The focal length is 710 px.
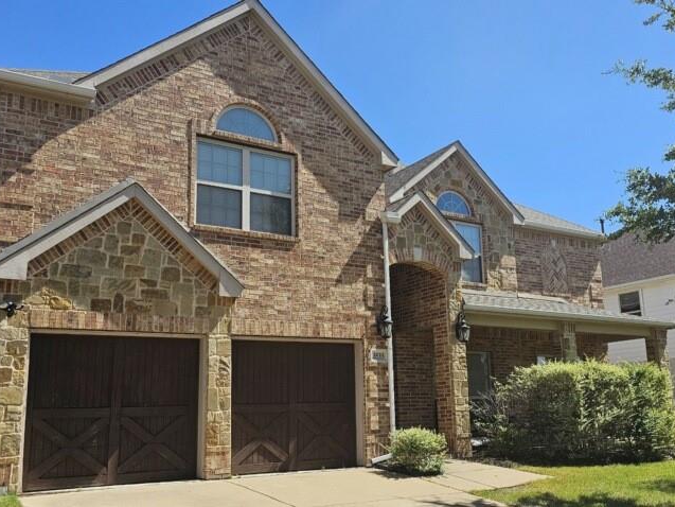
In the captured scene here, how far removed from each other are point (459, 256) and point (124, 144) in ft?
21.8

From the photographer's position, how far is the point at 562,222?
844 inches

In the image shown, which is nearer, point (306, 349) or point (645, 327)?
point (306, 349)

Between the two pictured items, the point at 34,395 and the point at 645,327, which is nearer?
the point at 34,395

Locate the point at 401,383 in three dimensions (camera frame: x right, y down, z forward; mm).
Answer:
(1405, 2855, 15632)

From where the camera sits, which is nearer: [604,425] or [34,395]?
[34,395]

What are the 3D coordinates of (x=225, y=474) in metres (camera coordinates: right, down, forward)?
(-1.69, 3.35, 10.99)

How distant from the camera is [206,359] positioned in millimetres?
11209

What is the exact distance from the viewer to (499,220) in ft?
62.9

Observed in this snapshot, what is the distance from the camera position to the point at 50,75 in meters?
11.7

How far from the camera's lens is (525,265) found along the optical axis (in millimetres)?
19320

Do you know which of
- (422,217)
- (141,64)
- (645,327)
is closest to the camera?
(141,64)

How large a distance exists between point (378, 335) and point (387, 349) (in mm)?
299

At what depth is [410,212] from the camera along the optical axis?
13.9m

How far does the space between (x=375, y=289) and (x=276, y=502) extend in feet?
15.9

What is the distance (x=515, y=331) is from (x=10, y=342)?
12.1 meters

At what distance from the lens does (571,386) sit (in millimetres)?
13509

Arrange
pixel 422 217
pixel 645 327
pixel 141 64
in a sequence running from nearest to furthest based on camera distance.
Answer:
pixel 141 64, pixel 422 217, pixel 645 327

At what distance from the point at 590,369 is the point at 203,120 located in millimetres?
8708

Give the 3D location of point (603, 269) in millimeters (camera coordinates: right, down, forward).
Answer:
(10633, 658, 27780)

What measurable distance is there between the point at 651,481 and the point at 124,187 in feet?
30.9

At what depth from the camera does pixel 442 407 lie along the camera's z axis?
13.8 metres

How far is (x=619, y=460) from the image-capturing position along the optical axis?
13.6m
